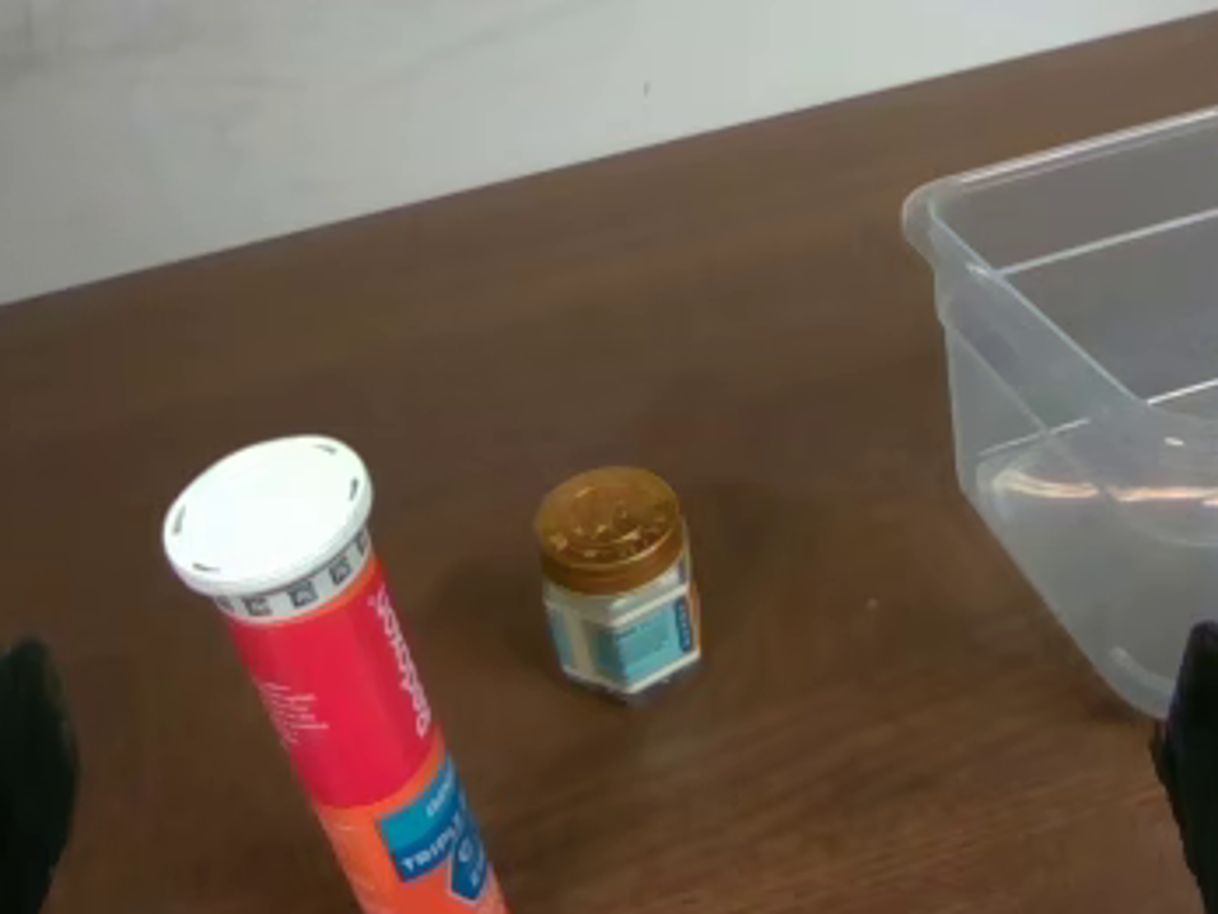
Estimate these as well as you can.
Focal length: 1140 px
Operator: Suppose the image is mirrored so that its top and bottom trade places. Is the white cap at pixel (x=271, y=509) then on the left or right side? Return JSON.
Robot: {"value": "left"}
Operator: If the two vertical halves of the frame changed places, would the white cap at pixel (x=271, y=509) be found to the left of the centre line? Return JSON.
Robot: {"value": "no"}
